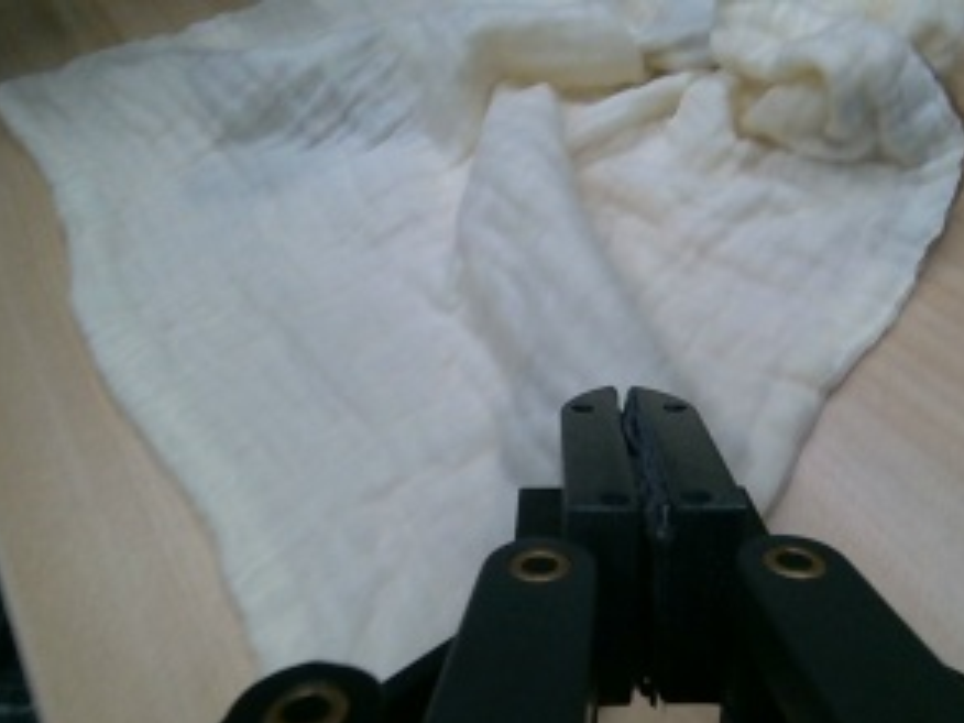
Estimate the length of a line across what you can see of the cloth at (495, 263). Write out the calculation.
Physical size ≈ 22.2 cm
Endpoints: (123, 407), (943, 92)
Size in the image = √((943 - 123)² + (407 - 92)²) = 878 px
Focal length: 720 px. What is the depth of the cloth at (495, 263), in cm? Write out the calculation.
Depth = focal length · physical size / size in the image = 720 · 22.2 / 878 = 18.2 cm
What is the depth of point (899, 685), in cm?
5.3
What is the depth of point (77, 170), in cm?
22.9
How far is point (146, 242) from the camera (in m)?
0.21
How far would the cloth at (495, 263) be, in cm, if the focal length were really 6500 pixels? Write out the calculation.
Depth = focal length · physical size / size in the image = 6500 · 22.2 / 878 = 164.4 cm
